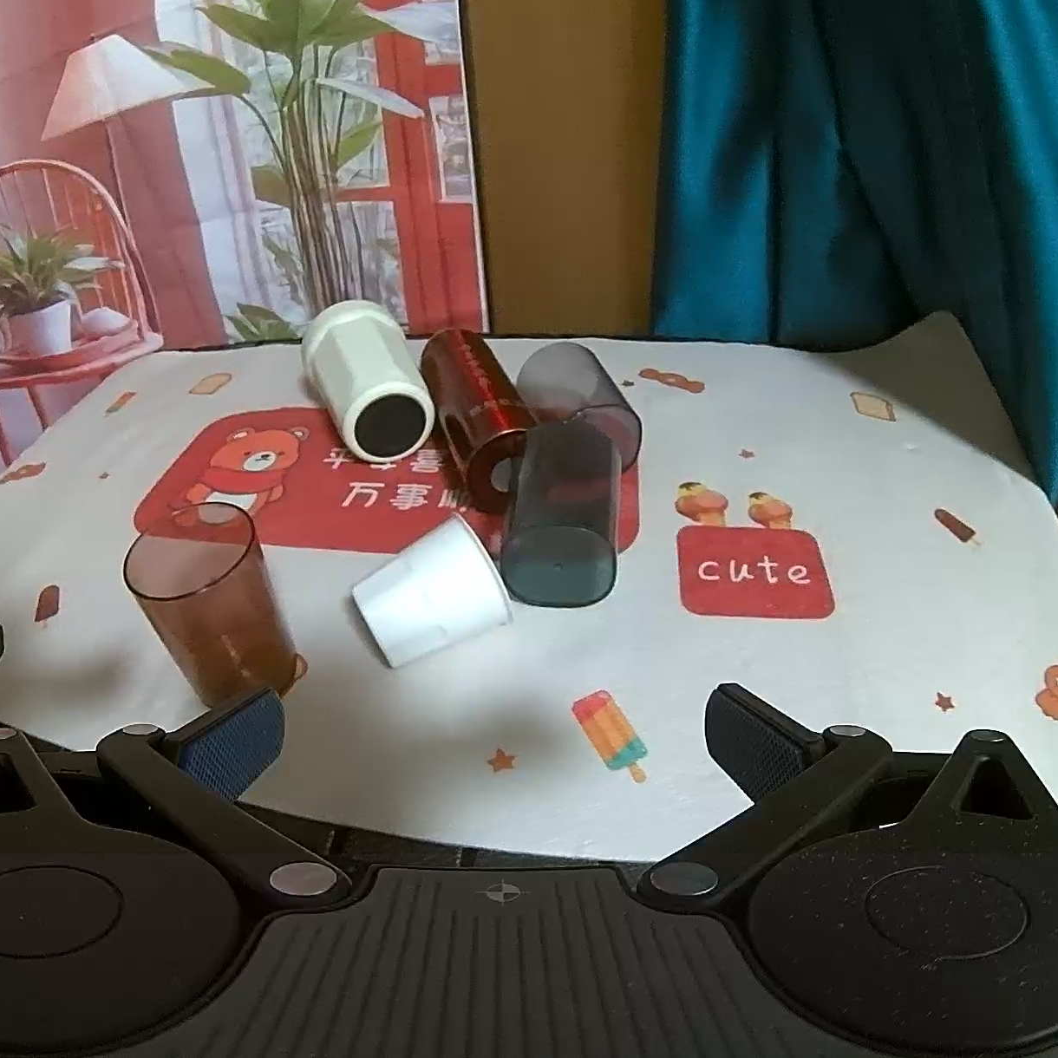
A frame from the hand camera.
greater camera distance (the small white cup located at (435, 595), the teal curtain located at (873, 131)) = teal curtain
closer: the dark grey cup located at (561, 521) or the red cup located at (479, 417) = dark grey cup
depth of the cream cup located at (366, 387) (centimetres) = 43.6
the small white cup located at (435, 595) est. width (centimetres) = 6.8
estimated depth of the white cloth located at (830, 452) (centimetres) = 45.2
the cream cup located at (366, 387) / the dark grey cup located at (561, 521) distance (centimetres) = 19.2
